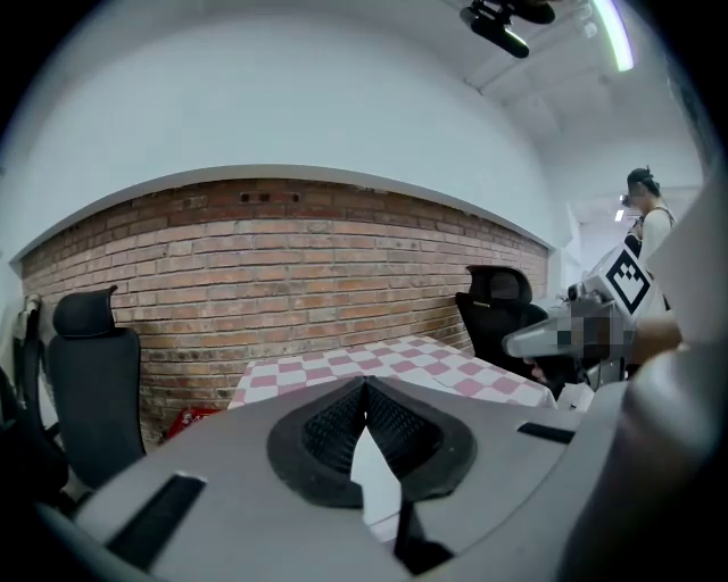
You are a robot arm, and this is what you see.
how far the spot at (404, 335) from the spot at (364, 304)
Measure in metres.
0.273
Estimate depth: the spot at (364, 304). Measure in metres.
0.731
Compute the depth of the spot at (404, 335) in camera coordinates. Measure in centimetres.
82.1
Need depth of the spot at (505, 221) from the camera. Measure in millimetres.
950
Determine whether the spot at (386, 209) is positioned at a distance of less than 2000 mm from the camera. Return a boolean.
True
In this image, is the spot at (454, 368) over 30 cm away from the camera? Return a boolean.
True
